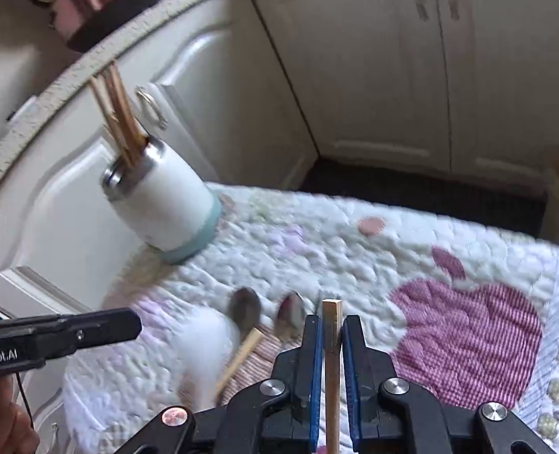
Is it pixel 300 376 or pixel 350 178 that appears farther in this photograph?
pixel 350 178

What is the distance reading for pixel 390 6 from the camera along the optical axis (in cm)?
53.3

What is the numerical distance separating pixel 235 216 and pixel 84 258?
0.357 metres

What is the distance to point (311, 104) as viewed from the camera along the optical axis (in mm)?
921

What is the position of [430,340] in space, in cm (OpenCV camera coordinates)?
(10.9, 8.3, 20.1)

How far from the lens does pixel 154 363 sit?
0.290 metres

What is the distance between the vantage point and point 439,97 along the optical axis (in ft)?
2.168

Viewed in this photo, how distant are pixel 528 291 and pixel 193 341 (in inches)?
11.79

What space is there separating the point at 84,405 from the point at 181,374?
0.175 m

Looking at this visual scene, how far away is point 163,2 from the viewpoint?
0.485 meters

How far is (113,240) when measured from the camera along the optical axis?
1.840ft

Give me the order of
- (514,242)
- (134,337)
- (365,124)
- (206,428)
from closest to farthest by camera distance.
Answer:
(206,428)
(134,337)
(514,242)
(365,124)

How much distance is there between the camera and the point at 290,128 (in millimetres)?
947

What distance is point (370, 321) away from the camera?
0.762 ft

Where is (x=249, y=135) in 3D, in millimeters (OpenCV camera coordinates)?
(-85, -244, 814)

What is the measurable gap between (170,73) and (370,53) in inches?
18.36

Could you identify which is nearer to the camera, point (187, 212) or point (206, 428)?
point (206, 428)

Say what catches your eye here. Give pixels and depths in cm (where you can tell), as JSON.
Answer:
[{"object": "white holder cup", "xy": [168, 205], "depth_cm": 31.7}, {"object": "single wooden chopstick", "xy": [332, 398]}]
